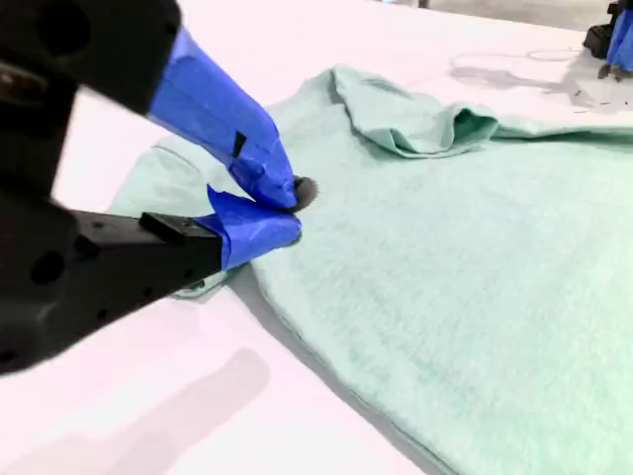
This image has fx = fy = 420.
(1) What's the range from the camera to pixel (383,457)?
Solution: Relative to the camera, pixel (383,457) sits at a depth of 11.4 cm.
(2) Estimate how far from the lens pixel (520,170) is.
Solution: In camera coordinates, pixel (520,170) has a depth of 23.1 cm.
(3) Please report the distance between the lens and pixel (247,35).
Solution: In camera coordinates, pixel (247,35) has a depth of 48.5 cm.
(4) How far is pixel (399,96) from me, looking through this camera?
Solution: The estimated depth of pixel (399,96) from the camera is 31.1 cm.
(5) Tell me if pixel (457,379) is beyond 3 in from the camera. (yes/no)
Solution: yes
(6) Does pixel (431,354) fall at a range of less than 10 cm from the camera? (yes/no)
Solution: no
